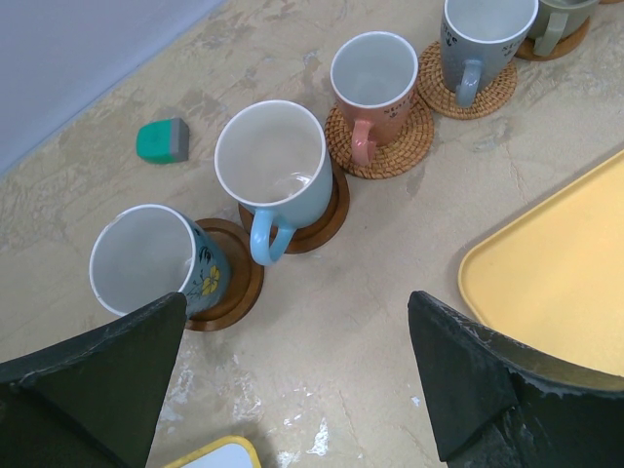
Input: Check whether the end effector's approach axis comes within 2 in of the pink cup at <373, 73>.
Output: nope
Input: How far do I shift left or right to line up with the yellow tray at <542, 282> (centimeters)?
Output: right: 20.0 cm
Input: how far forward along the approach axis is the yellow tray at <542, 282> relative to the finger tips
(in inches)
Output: 4.1 in
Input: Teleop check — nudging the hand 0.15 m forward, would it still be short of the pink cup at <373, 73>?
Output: yep
